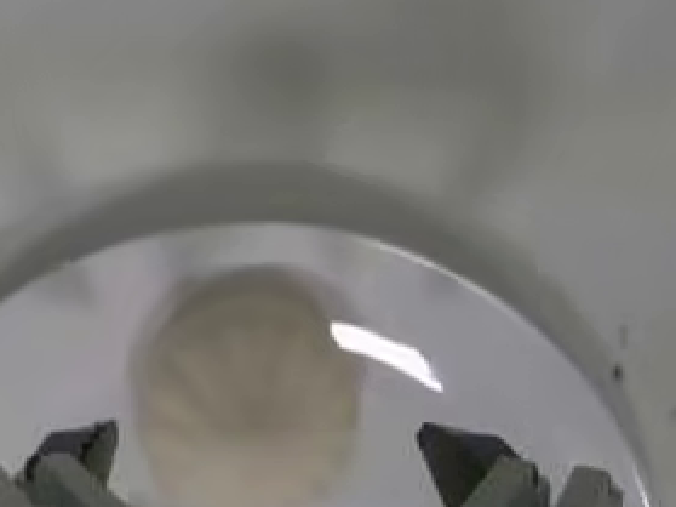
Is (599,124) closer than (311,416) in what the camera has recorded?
No

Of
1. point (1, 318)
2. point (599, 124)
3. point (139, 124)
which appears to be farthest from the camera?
point (599, 124)

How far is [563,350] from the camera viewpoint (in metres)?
0.322

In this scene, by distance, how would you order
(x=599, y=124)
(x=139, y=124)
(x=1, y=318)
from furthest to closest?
(x=599, y=124), (x=139, y=124), (x=1, y=318)

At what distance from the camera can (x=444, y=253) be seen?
1.022ft

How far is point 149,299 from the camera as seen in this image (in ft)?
0.880

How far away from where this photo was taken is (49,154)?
10.78 inches

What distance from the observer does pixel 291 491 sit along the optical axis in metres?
0.290

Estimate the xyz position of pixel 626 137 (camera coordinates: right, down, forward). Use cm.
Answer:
(11.3, -4.6, 33.3)

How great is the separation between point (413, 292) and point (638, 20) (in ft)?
0.482

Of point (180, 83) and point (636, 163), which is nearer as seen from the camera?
point (180, 83)

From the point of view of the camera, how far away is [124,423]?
0.892ft

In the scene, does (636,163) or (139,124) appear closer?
(139,124)

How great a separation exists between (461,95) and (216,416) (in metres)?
0.153

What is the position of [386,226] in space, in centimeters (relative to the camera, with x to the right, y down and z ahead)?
(1.7, -1.0, 30.6)

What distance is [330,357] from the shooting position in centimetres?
29.2

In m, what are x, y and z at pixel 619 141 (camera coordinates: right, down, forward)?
(0.110, -0.044, 0.332)

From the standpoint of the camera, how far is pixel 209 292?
276 millimetres

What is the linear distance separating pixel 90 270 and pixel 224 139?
0.229 ft

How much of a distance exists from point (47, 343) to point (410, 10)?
184mm

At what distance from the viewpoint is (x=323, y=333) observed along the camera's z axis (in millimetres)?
290

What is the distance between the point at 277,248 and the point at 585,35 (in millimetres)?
153
